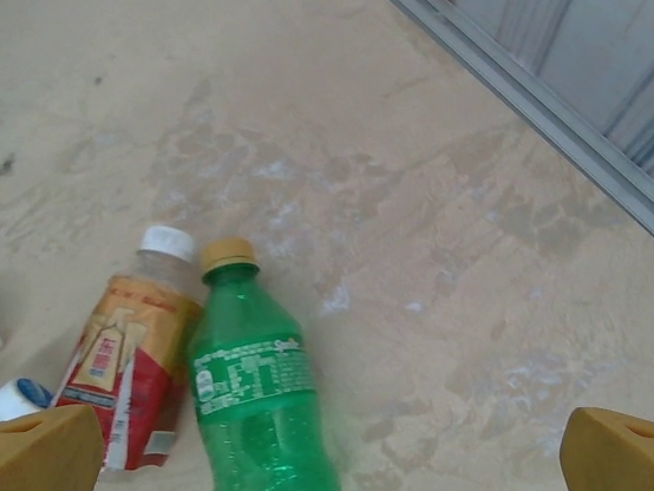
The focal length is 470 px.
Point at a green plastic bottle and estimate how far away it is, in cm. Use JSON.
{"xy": [262, 430], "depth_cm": 21.0}
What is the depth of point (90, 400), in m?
0.220
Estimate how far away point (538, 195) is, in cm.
29.2
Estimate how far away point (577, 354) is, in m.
0.258
